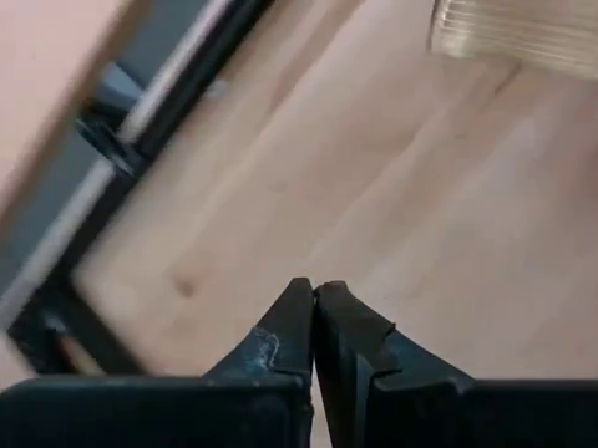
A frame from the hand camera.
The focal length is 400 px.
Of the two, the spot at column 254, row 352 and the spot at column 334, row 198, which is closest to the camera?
the spot at column 254, row 352

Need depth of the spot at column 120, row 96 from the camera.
about 14.0 in

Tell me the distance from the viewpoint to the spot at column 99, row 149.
about 11.7 in

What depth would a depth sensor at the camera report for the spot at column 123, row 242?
about 13.2 in

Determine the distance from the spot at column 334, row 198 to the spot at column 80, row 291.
about 9.6 in

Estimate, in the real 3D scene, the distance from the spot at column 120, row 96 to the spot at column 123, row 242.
about 5.2 in

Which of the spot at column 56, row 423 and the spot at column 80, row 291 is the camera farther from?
the spot at column 80, row 291

